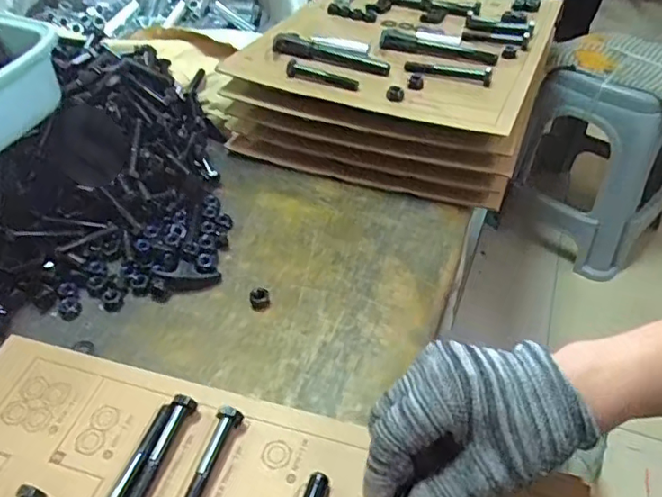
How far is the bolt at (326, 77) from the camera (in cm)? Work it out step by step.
Edge pixels: (286, 67), (358, 83)
Physical size ≈ 7.3 cm
Apparent size = √((358 - 286)² + (83 - 67)²) = 74 px
Focal length ≈ 570 px
Depth = focal length · physical size / apparent size = 570 · 7.3 / 74 = 56.2 cm
